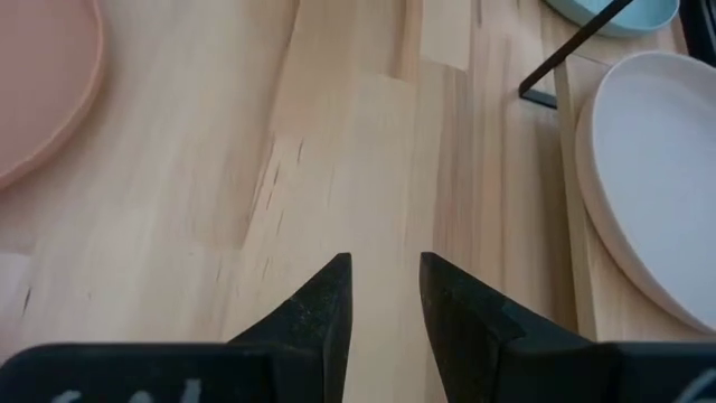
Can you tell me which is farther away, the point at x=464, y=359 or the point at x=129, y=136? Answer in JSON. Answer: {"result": "point at x=129, y=136"}
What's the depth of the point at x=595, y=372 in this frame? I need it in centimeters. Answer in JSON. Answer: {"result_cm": 4.0}
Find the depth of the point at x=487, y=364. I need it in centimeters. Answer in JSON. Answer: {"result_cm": 6.5}
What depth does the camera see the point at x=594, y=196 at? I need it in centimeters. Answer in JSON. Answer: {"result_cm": 19.8}
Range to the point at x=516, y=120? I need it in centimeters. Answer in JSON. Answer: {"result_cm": 28.2}
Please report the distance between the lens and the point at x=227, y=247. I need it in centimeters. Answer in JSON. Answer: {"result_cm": 19.5}
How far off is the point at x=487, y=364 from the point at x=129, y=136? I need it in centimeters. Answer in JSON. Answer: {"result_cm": 21.1}
